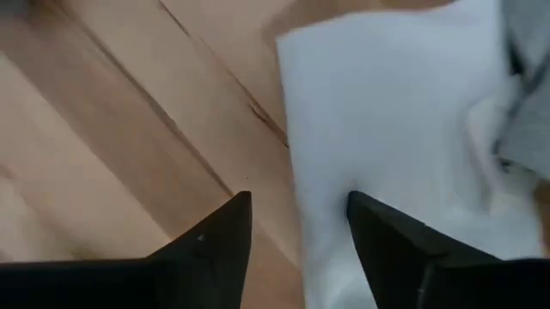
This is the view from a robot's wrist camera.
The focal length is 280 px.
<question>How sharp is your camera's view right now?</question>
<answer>The view is quite blurry and soft, with little fine detail visible.</answer>
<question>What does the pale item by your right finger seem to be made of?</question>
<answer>Soft fabric, by the look of it.</answer>
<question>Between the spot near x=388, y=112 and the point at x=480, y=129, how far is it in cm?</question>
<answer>~3.7 cm</answer>
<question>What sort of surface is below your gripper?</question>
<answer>It is a brown surface of boards with dark seams running diagonally between them.</answer>
